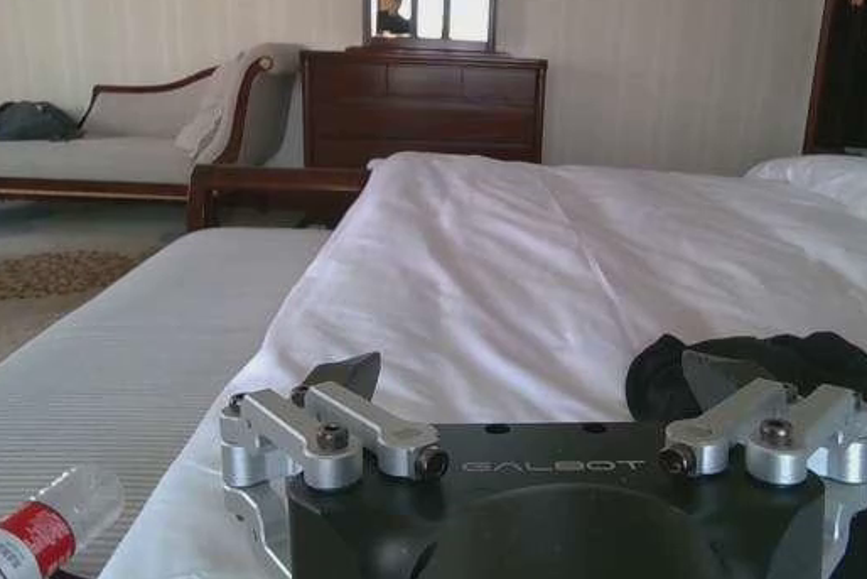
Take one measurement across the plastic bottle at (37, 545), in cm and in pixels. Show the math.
Actual span ≈ 6.1 cm
Opposite edges: (13, 511), (55, 571)
Span in the image = √((55 - 13)² + (571 - 511)²) = 73 px
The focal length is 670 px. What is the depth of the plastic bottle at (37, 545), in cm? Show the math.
Distance from the camera = focal length · actual span / span in the image = 670 · 6.1 / 73 = 56.0 cm
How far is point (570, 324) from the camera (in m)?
0.731
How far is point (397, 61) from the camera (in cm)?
314.2
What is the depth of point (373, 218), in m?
1.175
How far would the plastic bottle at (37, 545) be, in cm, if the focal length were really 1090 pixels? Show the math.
Distance from the camera = focal length · actual span / span in the image = 1090 · 6.1 / 73 = 91.1 cm
